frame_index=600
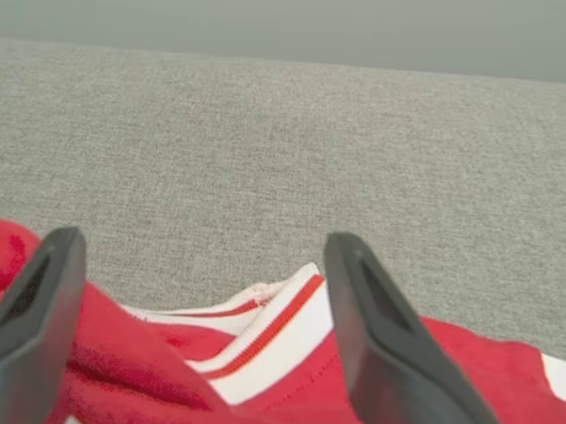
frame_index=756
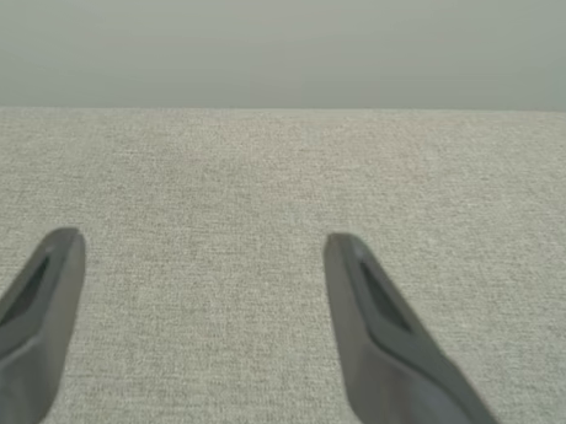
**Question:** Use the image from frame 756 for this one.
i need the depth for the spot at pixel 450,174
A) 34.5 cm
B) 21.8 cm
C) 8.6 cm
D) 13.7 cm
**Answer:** A

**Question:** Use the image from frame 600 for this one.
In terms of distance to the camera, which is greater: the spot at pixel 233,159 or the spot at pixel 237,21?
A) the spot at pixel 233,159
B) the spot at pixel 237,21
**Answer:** B

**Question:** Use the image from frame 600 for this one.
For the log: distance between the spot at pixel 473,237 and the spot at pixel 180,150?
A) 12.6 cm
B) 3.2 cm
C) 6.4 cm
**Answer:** A

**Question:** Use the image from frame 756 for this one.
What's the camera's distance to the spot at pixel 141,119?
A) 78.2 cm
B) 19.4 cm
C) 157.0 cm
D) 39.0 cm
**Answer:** D

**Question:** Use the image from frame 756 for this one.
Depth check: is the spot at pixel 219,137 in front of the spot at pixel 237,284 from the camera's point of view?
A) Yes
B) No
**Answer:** B

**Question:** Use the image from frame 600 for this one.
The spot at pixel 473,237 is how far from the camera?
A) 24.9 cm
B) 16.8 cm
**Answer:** A

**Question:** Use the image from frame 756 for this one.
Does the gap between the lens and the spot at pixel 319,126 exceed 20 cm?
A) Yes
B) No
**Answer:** A

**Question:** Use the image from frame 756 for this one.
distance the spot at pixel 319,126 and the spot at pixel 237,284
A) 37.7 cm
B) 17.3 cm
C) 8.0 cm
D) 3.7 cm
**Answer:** B

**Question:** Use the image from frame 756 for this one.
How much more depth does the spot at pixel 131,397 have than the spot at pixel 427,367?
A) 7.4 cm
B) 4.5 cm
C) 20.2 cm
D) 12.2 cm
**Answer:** D

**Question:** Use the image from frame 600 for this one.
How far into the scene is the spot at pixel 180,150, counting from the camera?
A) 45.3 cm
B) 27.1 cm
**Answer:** B

